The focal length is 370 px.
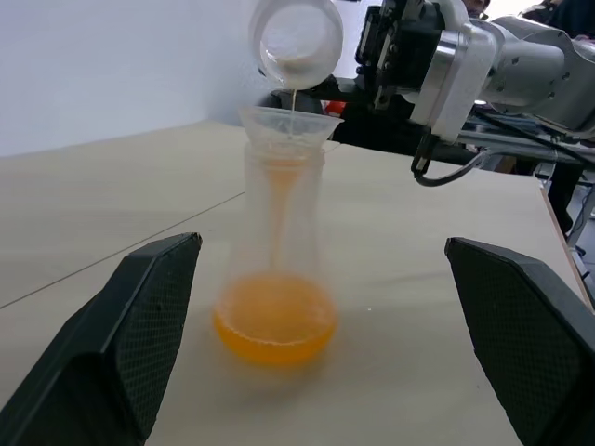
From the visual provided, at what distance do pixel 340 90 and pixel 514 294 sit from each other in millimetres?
201

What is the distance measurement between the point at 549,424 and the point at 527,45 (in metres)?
0.241

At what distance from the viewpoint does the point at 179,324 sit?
0.279 ft

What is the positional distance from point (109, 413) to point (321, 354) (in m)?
0.189

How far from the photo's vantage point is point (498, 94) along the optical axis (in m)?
0.237

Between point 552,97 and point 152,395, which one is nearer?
point 152,395

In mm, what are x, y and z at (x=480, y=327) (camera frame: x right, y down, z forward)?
(42, 24, 83)

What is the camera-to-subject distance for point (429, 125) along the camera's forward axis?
0.215m

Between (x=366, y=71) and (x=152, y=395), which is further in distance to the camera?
(x=366, y=71)

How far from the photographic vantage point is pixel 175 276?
0.082m

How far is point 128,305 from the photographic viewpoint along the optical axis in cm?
6.2

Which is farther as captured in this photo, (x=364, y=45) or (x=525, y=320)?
(x=364, y=45)

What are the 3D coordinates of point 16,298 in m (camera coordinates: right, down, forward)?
(-0.204, 0.054, 0.263)

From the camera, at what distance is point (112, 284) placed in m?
0.067

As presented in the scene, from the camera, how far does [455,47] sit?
0.640ft

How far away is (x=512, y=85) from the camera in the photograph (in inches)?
9.17

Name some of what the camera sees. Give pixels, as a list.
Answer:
- bottle [276,270]
- funnel [289,125]
- liquid [276,321]
